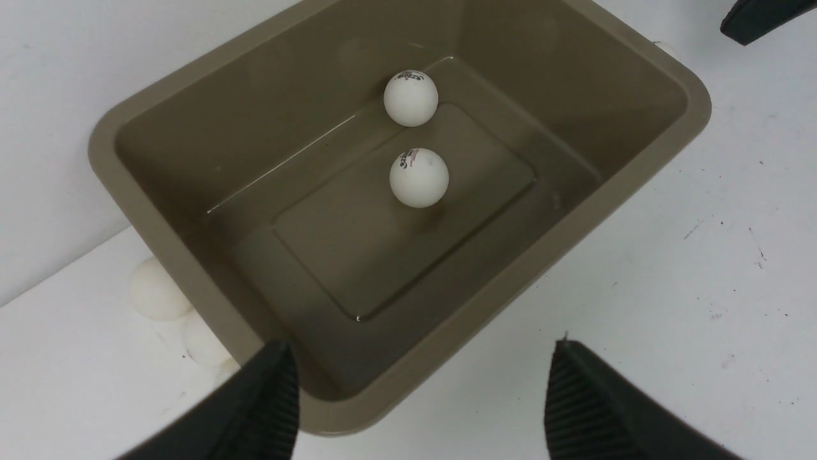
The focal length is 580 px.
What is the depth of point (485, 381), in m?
0.345
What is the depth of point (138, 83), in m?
0.330
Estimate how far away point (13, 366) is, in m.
0.346
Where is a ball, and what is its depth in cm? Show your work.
Position in the image: (410, 96)
Opposite edges: (411, 70), (411, 126)
Size in the image = 126 - 70 = 56 px
Physical size ~ 3.8 cm
Distance = focal length * physical size / size in the image = 580 * 3.8 / 56 = 39.4 cm
